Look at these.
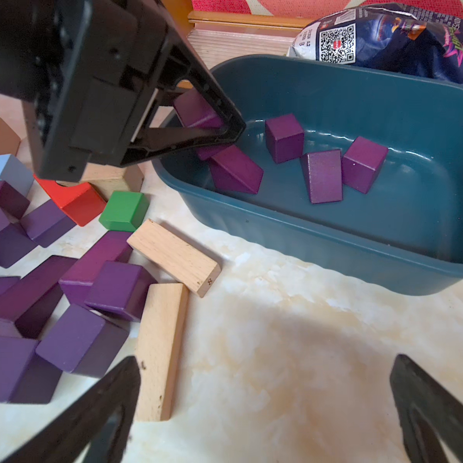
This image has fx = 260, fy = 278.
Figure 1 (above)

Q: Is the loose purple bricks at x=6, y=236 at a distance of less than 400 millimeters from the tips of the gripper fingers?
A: yes
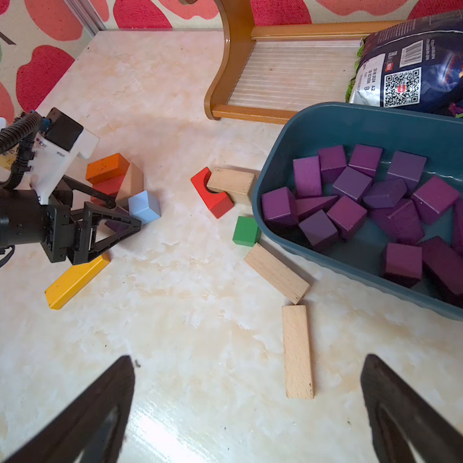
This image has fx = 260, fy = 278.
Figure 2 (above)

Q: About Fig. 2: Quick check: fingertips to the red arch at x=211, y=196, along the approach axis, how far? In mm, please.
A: 244 millimeters
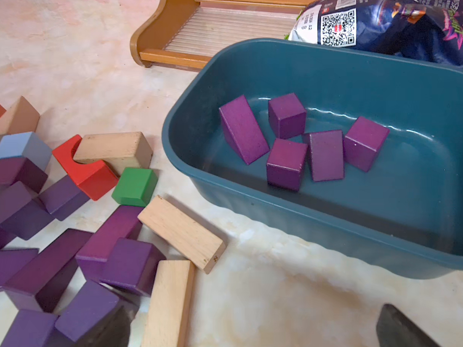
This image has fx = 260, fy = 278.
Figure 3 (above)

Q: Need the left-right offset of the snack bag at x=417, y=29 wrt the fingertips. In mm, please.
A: 151 millimeters to the right
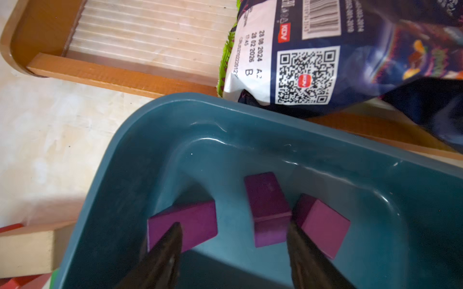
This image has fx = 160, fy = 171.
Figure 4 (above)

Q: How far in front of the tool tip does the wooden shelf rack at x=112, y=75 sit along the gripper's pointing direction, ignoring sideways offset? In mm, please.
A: 98 millimeters
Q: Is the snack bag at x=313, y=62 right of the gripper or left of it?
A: right
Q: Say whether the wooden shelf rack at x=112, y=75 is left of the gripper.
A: yes
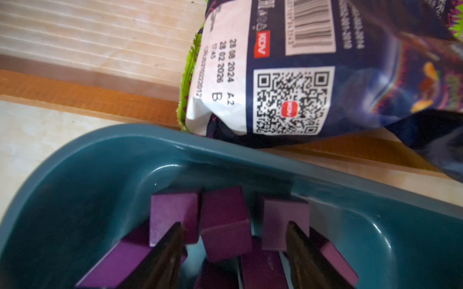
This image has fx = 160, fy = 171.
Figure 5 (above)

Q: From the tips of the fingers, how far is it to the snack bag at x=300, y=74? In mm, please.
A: 85 millimeters
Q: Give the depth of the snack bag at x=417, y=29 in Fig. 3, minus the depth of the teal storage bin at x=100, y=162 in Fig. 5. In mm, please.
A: 154 millimeters
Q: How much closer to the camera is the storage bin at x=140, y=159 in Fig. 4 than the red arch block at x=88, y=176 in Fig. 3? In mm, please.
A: 109 millimeters
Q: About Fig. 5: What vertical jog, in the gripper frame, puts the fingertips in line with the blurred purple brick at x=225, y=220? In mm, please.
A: 10 millimeters up
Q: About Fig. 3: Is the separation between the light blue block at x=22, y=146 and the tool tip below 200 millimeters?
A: no
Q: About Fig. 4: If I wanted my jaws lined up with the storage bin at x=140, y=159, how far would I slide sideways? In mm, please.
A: 69 millimeters to the left
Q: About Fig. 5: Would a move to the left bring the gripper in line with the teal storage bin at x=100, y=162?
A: yes
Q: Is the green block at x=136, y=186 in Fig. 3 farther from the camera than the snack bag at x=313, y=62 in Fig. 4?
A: yes
